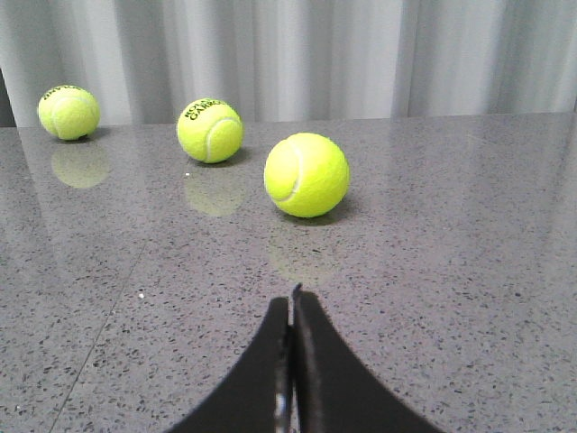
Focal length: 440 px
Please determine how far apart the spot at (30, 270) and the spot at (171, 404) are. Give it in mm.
Looks like 164 mm.
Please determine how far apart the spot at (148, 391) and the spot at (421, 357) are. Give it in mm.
Looks like 124 mm.
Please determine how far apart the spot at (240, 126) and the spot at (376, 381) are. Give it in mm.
Looks like 393 mm.
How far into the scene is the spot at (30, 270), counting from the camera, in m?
0.290 m.
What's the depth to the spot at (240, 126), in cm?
44.6 cm.
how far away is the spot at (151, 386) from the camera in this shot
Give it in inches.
Estimated at 7.7 in.
